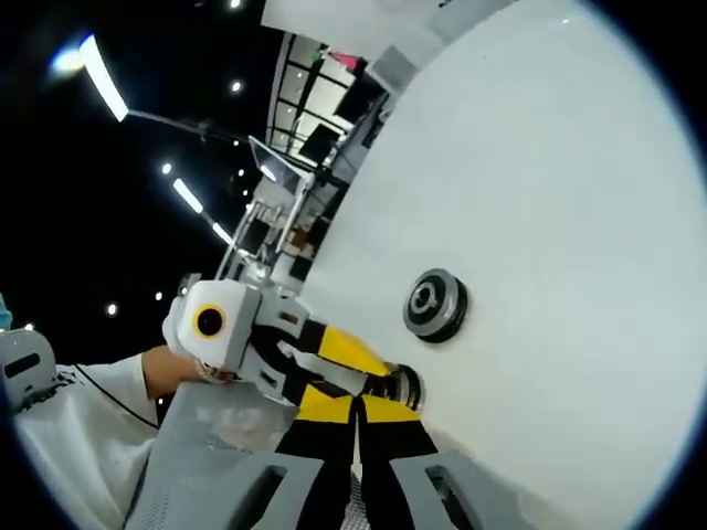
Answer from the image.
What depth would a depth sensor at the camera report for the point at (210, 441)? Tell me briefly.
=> Estimated at 17.1 cm.
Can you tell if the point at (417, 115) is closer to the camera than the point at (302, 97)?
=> Yes.
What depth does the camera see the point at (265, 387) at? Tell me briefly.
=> Looks like 16.5 cm.
